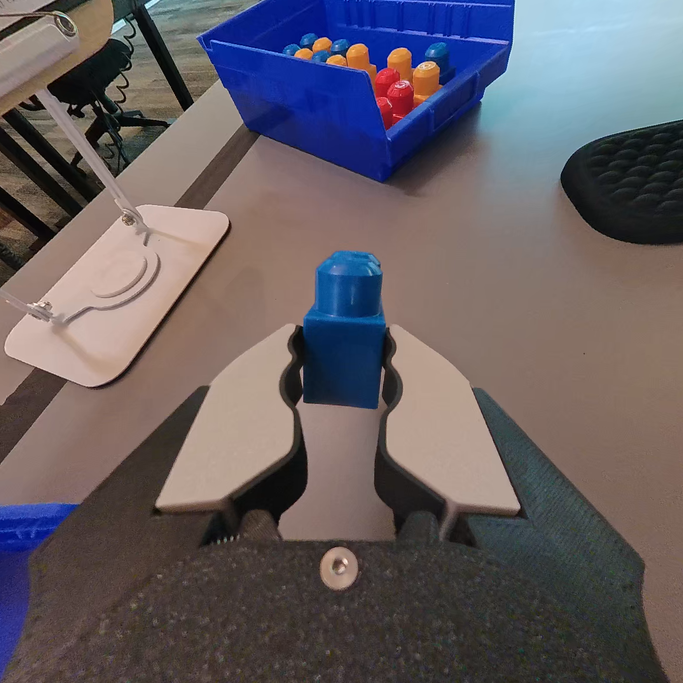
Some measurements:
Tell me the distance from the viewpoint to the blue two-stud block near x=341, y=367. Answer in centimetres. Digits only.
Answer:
12.4
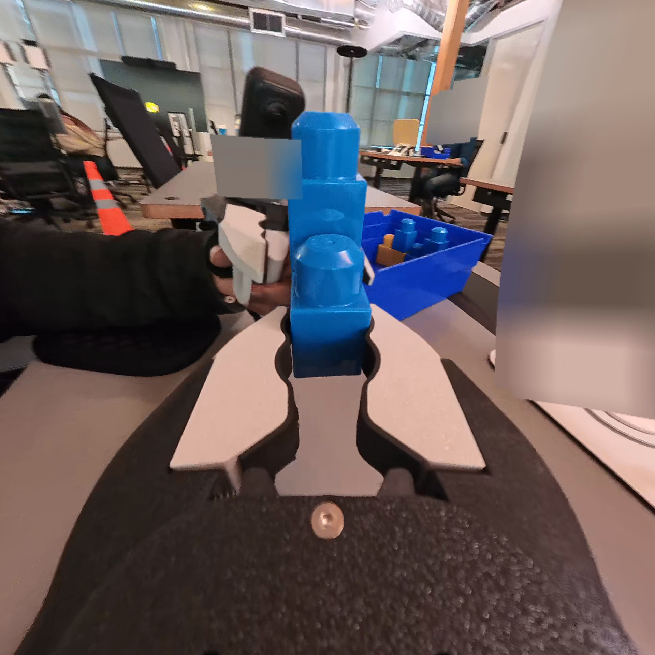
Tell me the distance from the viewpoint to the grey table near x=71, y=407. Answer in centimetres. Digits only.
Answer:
24.7
